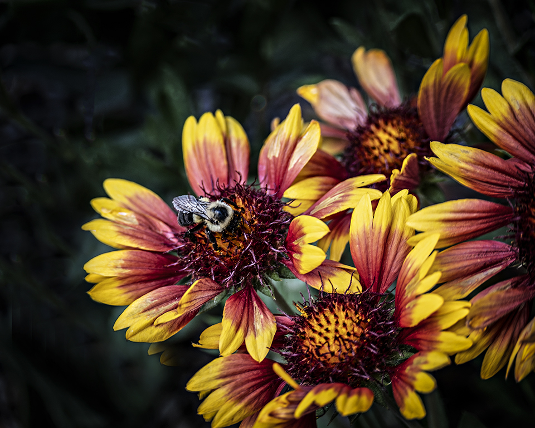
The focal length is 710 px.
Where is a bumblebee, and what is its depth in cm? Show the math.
Location: (206, 215)
Edges: (173, 205), (237, 222)
Size in pixels = sqrt((237 - 173)^2 + (222 - 205)^2) = 66 px
Physical size: about 1.6 cm
Depth = focal length * physical size / size in pixels = 710 * 1.6 / 66 = 17.2 cm
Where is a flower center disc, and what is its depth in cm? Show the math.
Location: (341, 340)
Edges: (284, 355), (394, 326)
Size in pixels = sqrt((394 - 284)^2 + (355 - 326)^2) = 114 px
Physical size: about 2.4 cm
Depth = focal length * physical size / size in pixels = 710 * 2.4 / 114 = 14.9 cm
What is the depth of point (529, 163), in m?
0.15
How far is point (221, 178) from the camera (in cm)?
18.2
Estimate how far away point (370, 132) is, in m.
0.18
